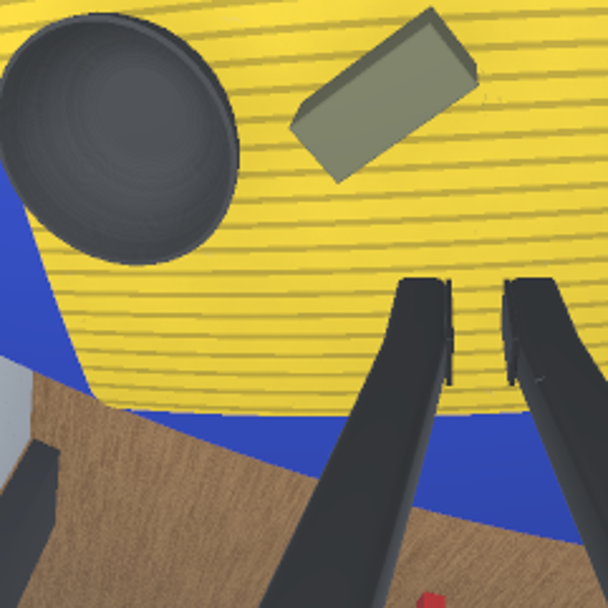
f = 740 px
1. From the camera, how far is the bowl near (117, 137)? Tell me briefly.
39.1 centimeters.
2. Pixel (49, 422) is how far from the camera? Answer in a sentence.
The camera is 202.7 centimeters from pixel (49, 422).
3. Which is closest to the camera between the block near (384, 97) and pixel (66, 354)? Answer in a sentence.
That would be the block near (384, 97).
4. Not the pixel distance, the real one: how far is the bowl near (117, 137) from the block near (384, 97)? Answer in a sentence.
The distance is about 15.8 centimeters.
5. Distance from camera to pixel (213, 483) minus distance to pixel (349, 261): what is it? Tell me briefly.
By about 162.3 centimeters.
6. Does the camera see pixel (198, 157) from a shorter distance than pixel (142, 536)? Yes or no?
yes
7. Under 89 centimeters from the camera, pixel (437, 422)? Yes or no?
yes
